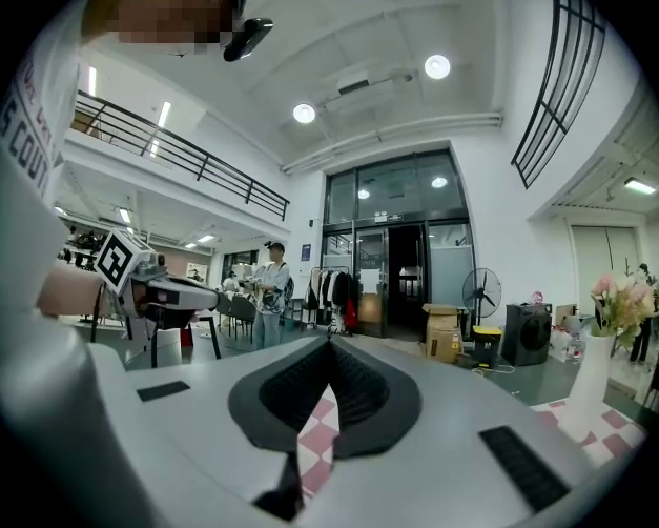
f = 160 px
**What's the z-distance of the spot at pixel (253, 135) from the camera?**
3557 mm.

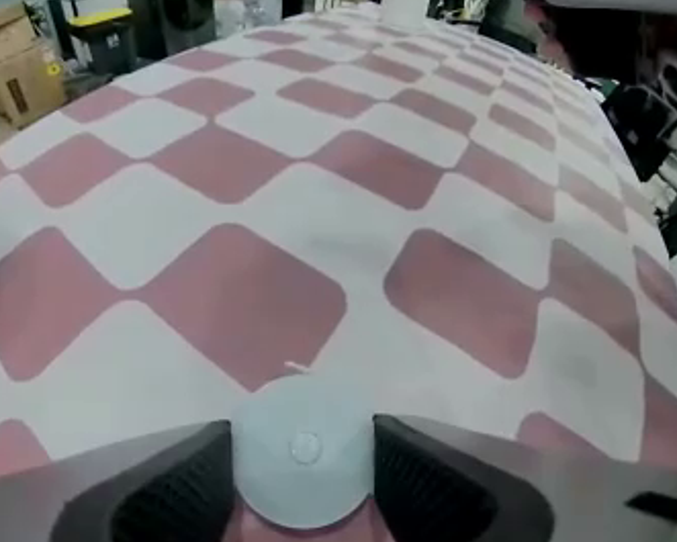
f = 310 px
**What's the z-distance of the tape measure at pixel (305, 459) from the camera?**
91 mm.

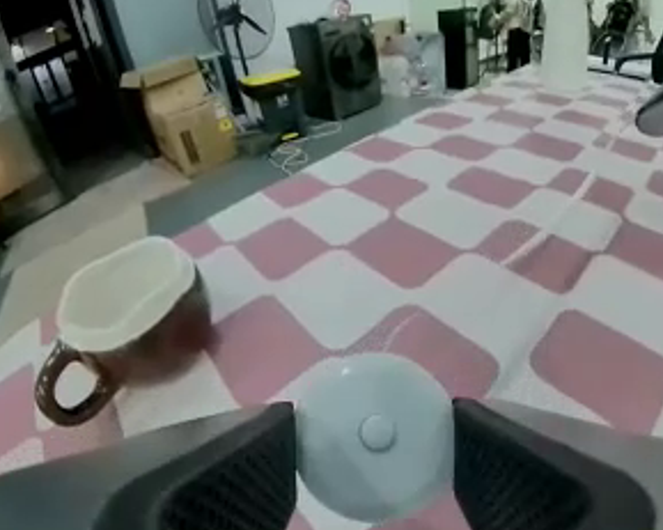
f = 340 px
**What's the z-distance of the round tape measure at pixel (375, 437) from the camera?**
97 mm.

